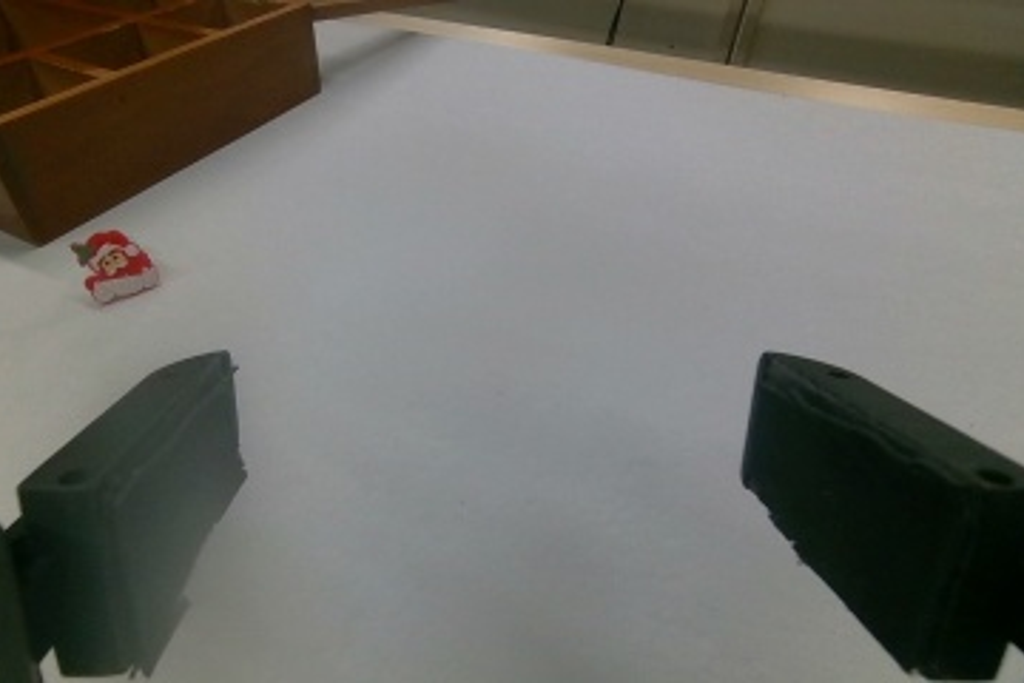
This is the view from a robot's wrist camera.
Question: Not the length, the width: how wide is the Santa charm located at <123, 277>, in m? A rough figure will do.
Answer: 0.02 metres

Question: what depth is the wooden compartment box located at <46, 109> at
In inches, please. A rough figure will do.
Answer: 9 inches

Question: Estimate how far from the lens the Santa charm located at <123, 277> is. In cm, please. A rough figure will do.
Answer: 23 centimetres

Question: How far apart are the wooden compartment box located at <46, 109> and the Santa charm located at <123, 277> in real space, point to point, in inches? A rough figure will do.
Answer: 3 inches

